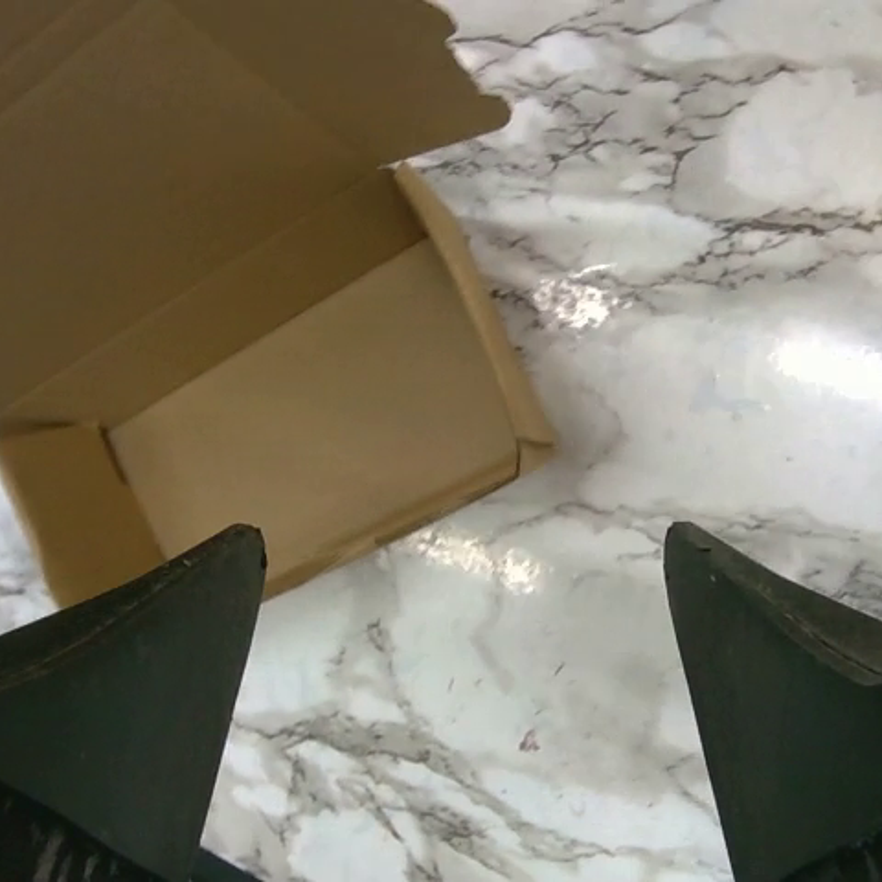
Tell me if the cardboard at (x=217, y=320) is further right than the fingers.

no

Distance from the jaw tips to the cardboard along the approach axis? Roughly is fine. Tell me briefly.

About 12 centimeters along the axis.

